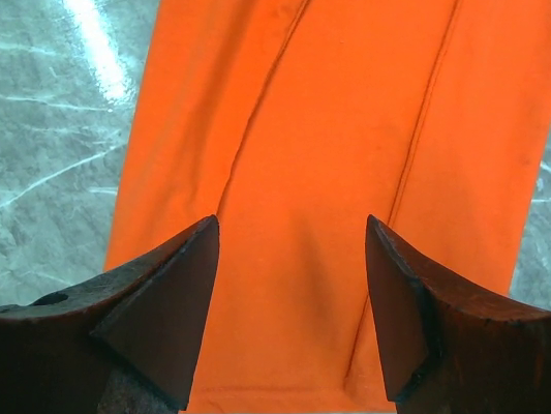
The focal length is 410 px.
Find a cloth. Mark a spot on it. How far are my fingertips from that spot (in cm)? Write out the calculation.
Where the fingertips would meet: at (290, 227), depth ≈ 14.9 cm
Cloth: at (339, 76), depth ≈ 25.3 cm
Ahead = object depth - fingertip depth = 25.3 - 14.9 = 10.4 cm
Right of the fingertips ≈ 2.7 cm
Down from the fingertips ≈ -8.1 cm
Straight-line distance = √(ahead² + right² + down²) = √(10.4² + 2.7² + (-8.1)²) = 13.5 cm
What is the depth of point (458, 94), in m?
0.265
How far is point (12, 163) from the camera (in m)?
0.237
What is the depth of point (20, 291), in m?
0.248
